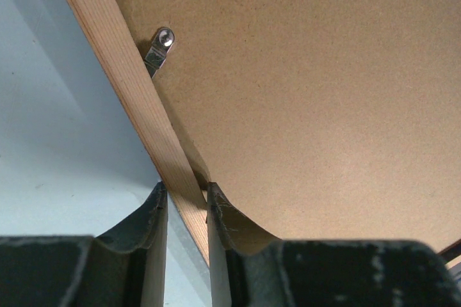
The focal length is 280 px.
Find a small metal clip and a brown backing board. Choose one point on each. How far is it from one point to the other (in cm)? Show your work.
Small metal clip: at (157, 50), depth ≈ 11.6 cm
Brown backing board: at (316, 128), depth ≈ 16.2 cm
Gap in the image plane ≈ 9.2 cm
Depth gap = 16.2 − 11.6 = 4.6 cm
Straight-line distance = √(gap in the image plane² + depth gap²) = √(9.2² + 4.6²) = 10.3 cm
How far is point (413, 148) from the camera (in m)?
0.196
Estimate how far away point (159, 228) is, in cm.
9.5
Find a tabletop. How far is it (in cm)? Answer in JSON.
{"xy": [15, 128], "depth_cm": 11.7}
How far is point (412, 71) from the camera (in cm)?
16.4
